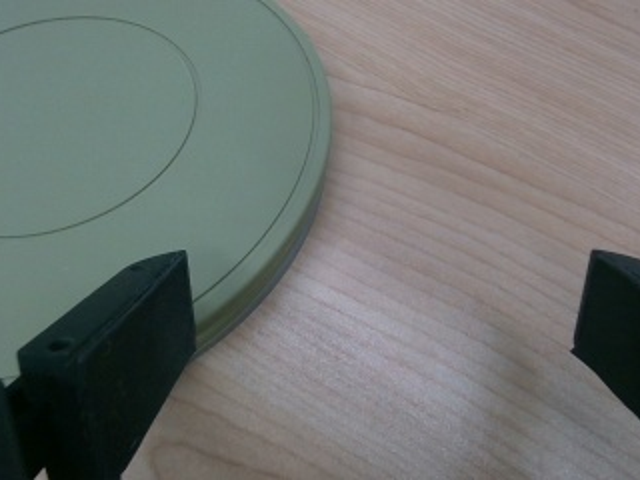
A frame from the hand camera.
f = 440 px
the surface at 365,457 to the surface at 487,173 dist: 93 millimetres
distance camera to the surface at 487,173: 138 millimetres
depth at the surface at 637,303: 71 millimetres
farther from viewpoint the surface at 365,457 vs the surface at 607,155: The surface at 607,155
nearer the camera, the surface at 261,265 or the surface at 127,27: The surface at 261,265
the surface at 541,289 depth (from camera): 120 millimetres
